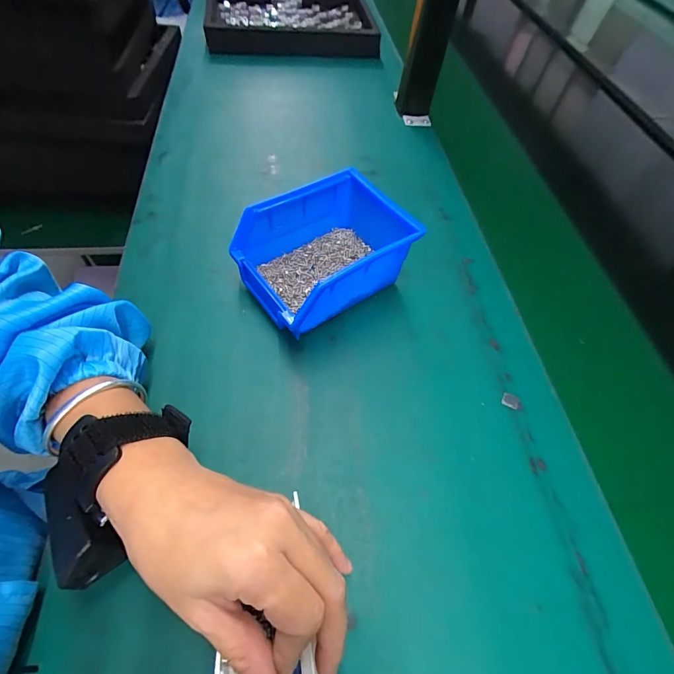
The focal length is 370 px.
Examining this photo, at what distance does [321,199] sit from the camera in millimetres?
358

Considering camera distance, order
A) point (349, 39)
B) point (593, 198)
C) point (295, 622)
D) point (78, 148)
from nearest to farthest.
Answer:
point (295, 622)
point (78, 148)
point (349, 39)
point (593, 198)

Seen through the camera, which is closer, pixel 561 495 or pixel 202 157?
pixel 561 495

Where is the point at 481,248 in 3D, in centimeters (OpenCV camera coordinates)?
(16.5, -10.1, 42.8)

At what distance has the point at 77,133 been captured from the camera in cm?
56.4

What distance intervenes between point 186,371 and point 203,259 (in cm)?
13.3

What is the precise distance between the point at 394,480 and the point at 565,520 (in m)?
0.126

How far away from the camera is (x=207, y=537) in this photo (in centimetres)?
16.5

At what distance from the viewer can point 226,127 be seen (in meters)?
0.511

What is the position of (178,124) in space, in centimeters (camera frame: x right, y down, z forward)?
(-21.1, -28.2, 49.6)

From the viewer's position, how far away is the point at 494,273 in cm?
40.3

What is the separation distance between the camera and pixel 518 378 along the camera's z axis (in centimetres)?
33.5

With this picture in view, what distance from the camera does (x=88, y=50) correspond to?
1.500 feet

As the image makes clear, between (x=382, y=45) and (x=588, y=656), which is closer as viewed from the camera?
(x=588, y=656)

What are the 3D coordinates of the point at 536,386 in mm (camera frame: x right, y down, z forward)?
(178, 44, 333)

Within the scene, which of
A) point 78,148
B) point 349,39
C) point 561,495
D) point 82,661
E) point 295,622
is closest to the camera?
point 295,622

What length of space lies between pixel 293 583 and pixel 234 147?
0.491m

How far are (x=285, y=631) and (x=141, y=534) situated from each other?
0.078 meters

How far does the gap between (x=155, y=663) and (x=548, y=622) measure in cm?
23.8

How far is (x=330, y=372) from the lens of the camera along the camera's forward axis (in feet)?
1.080

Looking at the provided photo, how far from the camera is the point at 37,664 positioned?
20.8 cm

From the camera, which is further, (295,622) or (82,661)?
(82,661)

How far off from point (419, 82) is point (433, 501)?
617 mm
